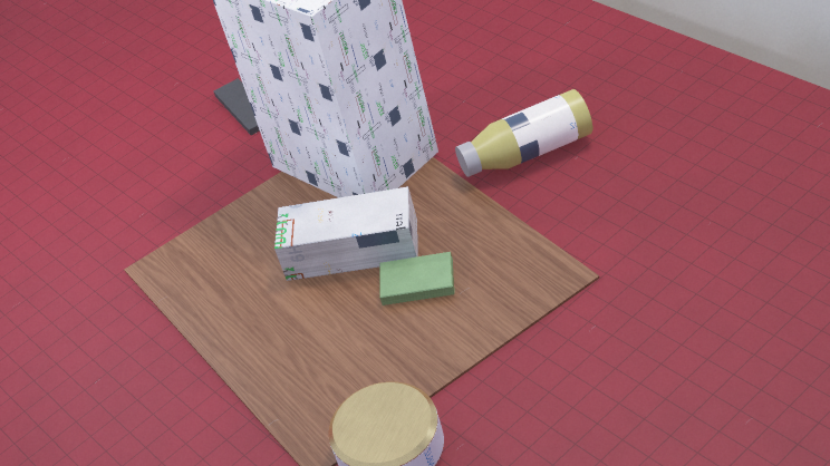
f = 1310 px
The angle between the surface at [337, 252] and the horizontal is 90°.
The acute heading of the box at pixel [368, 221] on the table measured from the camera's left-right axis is 1°.
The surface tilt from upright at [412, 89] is 0°.
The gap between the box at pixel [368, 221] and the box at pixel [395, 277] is 0.5 cm.
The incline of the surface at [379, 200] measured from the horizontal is 0°.
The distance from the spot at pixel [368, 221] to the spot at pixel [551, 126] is 19.4 cm.
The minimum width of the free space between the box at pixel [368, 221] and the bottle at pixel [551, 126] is 6.1 cm.
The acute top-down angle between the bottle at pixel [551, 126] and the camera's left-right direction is 22°.
